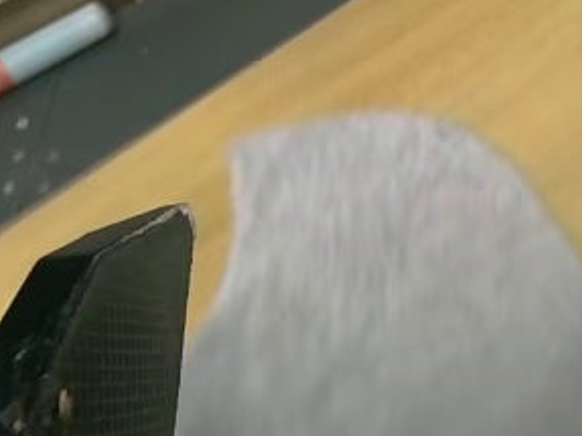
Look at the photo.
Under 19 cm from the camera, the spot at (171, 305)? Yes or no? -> yes
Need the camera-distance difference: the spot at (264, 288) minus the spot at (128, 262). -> 6.5 cm
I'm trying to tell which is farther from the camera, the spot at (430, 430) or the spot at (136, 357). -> the spot at (430, 430)
